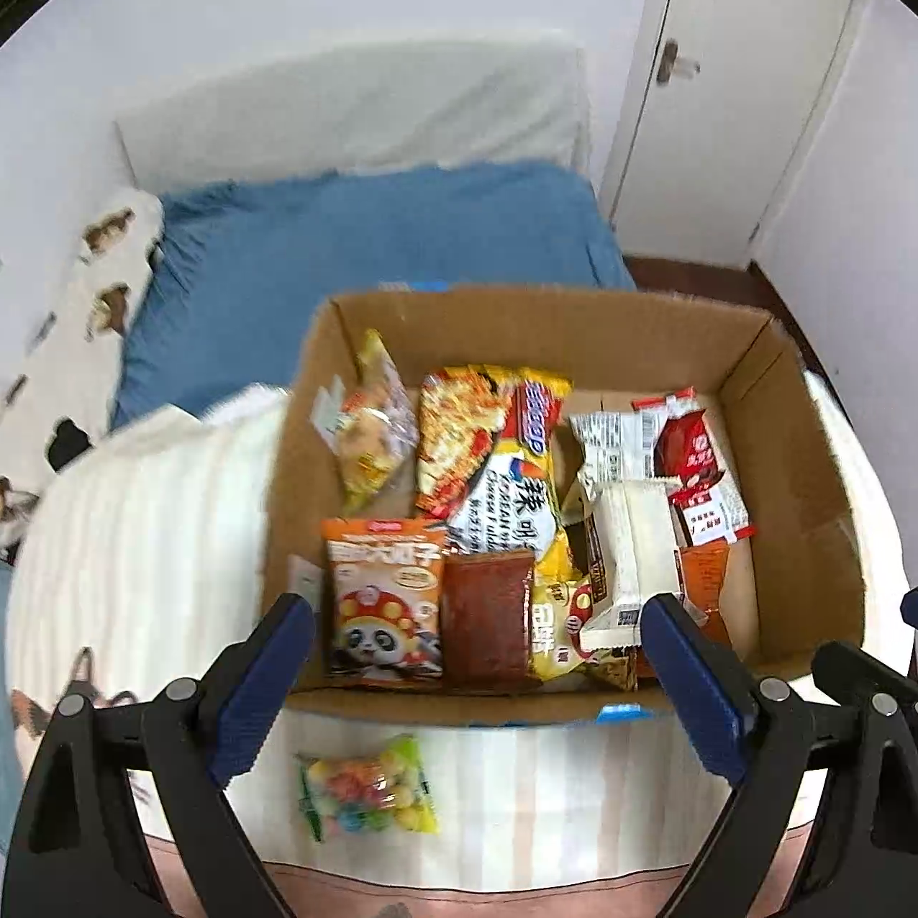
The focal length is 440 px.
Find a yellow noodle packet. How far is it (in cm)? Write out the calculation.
Pixel: (492, 444)
Endpoints: (418, 476), (552, 471)
Span in the image = sqrt((552 - 418)^2 + (476 - 471)^2) = 134 px
Real span ≈ 8.9 cm
Depth = focal length * real span / span in the image = 440 * 8.9 / 134 = 29.2 cm
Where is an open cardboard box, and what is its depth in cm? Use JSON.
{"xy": [794, 487], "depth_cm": 24.3}
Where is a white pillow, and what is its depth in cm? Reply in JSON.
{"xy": [355, 106], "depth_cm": 89.7}
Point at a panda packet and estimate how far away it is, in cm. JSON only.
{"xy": [383, 602], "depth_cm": 26.1}
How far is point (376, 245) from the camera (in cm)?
87.5
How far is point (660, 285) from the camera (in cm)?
154.6
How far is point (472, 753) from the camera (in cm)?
24.8
